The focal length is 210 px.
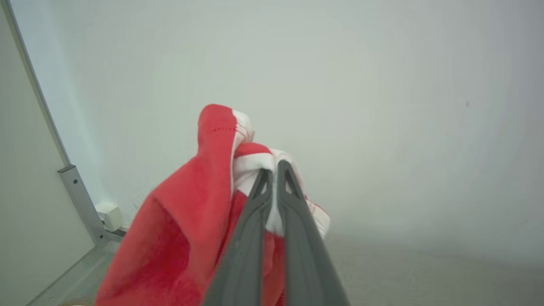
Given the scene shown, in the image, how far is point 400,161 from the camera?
0.416 meters

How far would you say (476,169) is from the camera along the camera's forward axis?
0.383m

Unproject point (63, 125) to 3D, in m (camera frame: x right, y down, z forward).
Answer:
(-0.624, -0.108, 0.585)

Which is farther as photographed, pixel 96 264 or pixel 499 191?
pixel 96 264

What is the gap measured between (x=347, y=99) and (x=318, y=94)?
0.057 metres

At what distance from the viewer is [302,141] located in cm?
45.7

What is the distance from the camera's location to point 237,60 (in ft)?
1.434

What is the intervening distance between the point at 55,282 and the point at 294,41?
3.094ft

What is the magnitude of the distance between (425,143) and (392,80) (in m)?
0.140

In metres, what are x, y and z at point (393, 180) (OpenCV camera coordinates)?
(0.258, 0.039, 0.432)

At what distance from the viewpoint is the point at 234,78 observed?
0.453 metres

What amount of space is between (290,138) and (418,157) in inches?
10.27

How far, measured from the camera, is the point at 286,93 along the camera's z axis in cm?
43.3

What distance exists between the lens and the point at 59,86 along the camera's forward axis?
564 mm

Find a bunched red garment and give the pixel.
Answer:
(191,204)

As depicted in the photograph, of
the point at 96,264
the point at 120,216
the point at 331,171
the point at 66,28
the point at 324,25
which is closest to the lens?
the point at 324,25

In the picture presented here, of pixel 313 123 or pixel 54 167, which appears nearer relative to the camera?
pixel 313 123

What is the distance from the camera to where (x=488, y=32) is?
0.309m
